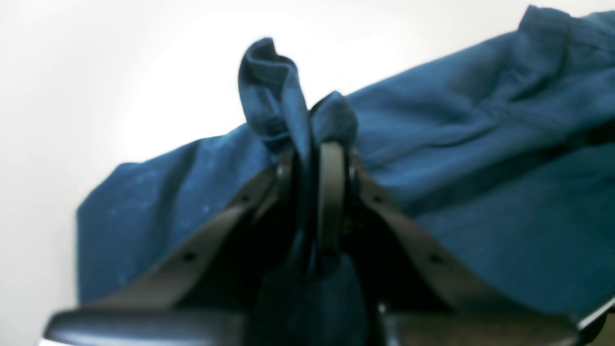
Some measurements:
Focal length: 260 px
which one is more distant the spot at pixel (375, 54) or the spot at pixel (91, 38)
the spot at pixel (91, 38)
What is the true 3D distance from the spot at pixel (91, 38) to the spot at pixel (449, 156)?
29.8 cm
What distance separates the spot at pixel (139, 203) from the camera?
14.3 cm
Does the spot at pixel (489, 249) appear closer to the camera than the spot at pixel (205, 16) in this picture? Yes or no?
yes
